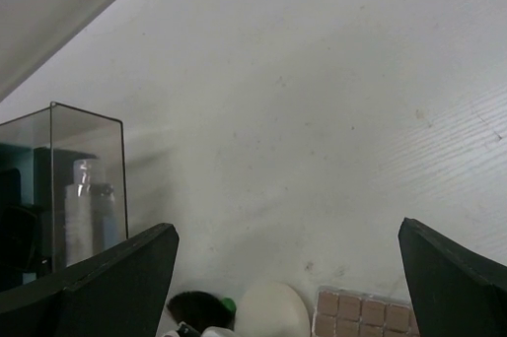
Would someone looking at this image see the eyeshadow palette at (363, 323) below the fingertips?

yes

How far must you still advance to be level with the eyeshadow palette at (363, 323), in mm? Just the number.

38

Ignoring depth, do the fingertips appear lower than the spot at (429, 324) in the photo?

no

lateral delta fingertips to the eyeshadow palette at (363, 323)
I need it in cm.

right 5.9

